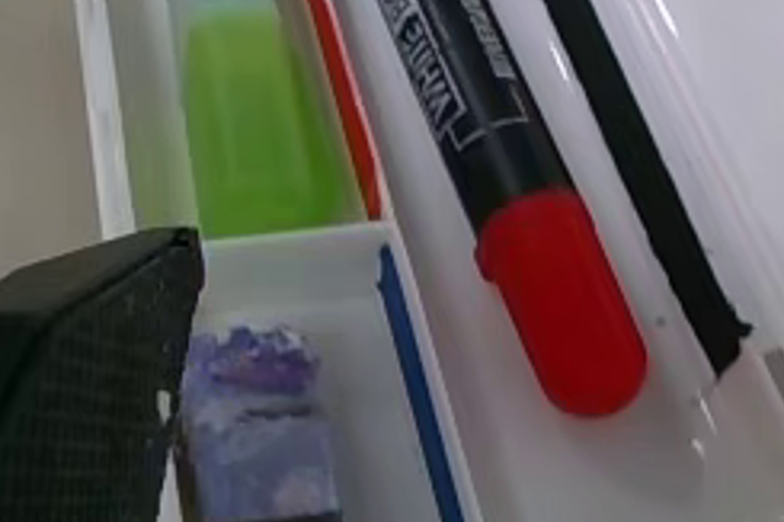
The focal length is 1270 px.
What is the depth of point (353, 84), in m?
0.21
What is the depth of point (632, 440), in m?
0.19
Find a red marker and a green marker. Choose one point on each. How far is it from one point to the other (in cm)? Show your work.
Red marker: pixel (542, 261), depth ≈ 19.5 cm
Green marker: pixel (260, 132), depth ≈ 19.9 cm
Offset in the image plane ≈ 4.9 cm
Depth offset = 19.9 - 19.5 = 0.4 cm
Straight-line distance = √(offset in the image plane² + depth offset²) = √(4.9² + 0.4²) = 4.9 cm
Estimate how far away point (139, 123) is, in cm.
21.8
